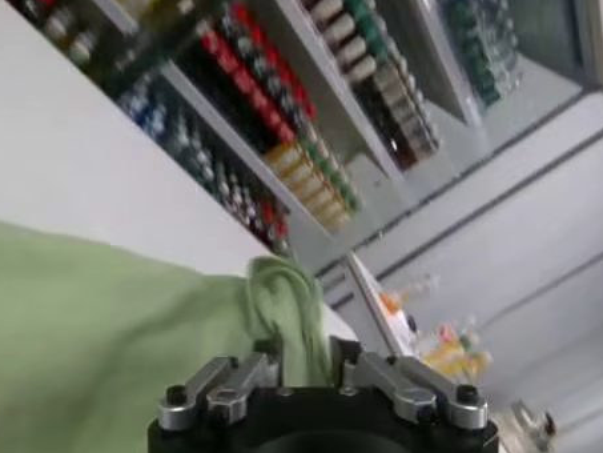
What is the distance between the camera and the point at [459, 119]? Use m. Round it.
about 1.7 m

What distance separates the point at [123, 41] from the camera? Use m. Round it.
about 1.1 m

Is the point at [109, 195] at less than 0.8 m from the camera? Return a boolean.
true

